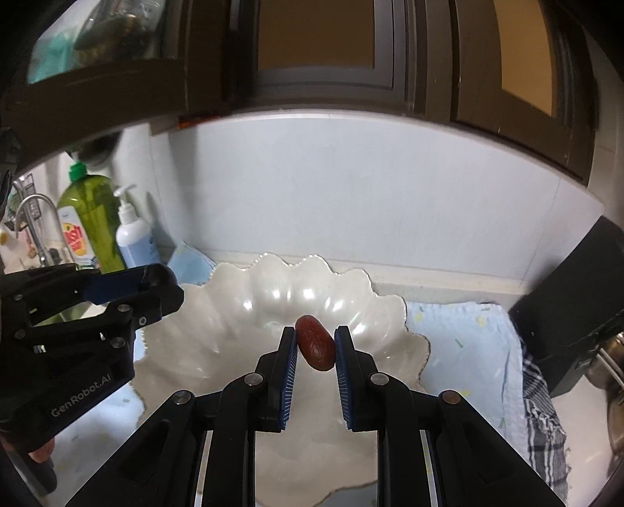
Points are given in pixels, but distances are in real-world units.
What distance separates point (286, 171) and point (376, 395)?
0.254 meters

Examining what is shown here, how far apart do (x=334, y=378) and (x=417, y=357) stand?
3.54 inches

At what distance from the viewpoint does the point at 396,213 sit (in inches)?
10.81

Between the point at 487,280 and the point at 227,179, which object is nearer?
the point at 227,179

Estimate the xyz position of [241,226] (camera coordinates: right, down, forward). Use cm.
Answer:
(-10.1, -5.7, 31.5)

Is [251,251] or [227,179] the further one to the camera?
[251,251]

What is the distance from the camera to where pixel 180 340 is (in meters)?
0.236

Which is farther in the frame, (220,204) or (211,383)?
(220,204)

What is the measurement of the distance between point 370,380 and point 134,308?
0.117 m

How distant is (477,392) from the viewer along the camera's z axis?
207 millimetres

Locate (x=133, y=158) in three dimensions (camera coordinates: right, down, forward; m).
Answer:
(-0.281, -0.169, 0.262)

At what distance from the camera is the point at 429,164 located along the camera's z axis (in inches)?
9.12

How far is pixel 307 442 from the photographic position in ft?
0.574

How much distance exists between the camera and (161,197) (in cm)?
30.0

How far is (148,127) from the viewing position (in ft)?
0.769

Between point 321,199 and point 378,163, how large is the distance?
8.0 centimetres

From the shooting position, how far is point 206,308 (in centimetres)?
27.5

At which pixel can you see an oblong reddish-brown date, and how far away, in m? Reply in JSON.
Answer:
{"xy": [315, 348], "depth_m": 0.113}
